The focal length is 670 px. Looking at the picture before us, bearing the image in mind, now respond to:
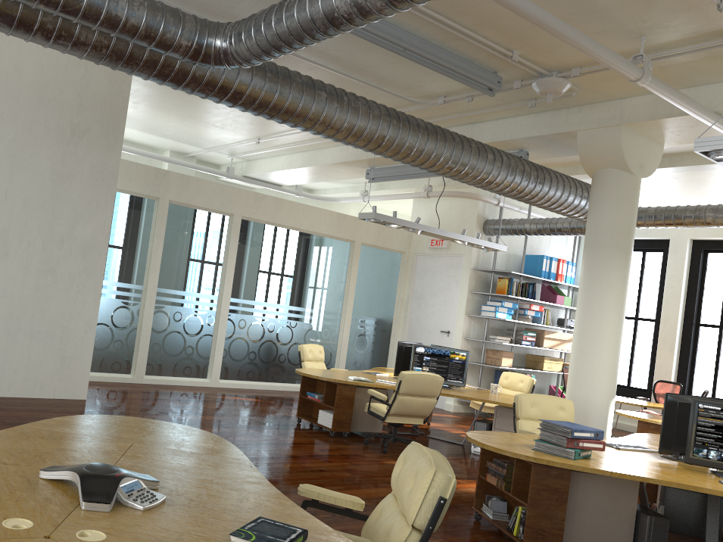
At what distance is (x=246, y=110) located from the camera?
619 cm

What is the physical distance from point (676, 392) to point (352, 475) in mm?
9007

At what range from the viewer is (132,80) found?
29.8ft

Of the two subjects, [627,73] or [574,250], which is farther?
[574,250]

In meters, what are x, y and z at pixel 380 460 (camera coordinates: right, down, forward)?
(0.20, 2.12, 7.71)

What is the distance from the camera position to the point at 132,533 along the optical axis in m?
2.16

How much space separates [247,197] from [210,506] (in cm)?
948

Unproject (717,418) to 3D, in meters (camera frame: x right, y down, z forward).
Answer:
(2.66, 1.14, 5.82)

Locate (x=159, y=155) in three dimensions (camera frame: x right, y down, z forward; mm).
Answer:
(-3831, -2228, 12437)

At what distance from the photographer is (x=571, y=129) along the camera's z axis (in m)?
8.84

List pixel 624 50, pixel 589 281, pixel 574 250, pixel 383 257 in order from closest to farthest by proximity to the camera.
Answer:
pixel 624 50 < pixel 589 281 < pixel 383 257 < pixel 574 250

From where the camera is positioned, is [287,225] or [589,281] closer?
[589,281]

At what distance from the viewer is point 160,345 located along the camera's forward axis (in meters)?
10.7

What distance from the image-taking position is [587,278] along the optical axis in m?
8.76

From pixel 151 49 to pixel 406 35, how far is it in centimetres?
267

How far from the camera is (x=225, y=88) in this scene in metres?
5.83

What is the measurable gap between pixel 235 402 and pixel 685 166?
23.9ft

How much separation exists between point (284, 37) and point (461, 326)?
9.59m

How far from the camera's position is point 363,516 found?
11.2 feet

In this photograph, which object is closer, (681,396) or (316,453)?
(681,396)

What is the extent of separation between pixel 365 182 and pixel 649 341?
34.2 ft

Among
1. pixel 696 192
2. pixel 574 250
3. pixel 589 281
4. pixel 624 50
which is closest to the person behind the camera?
pixel 624 50

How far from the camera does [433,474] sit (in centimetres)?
285
